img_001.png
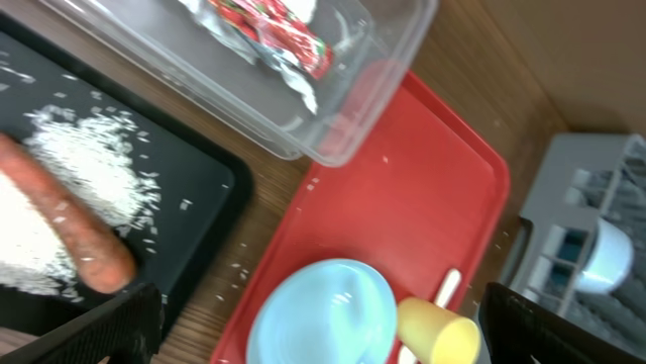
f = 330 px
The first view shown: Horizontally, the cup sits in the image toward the right.
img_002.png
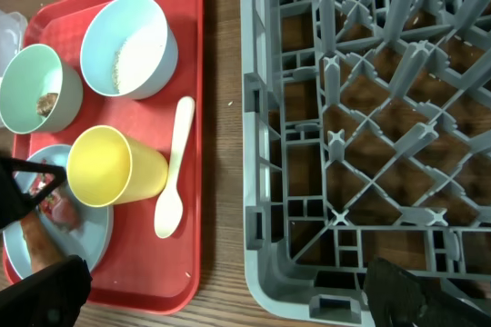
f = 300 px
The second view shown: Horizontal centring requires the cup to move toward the right.
